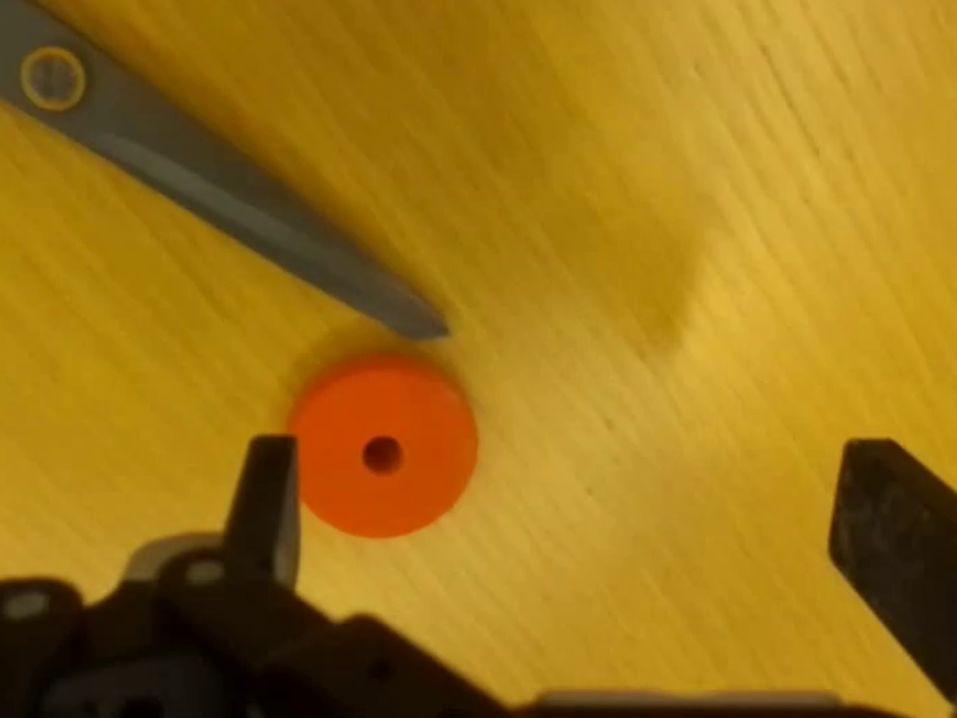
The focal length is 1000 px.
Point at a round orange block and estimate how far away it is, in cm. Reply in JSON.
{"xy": [380, 426], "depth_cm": 19.0}
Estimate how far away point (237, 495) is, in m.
0.136
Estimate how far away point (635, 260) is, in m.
0.189
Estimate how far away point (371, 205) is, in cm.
18.3
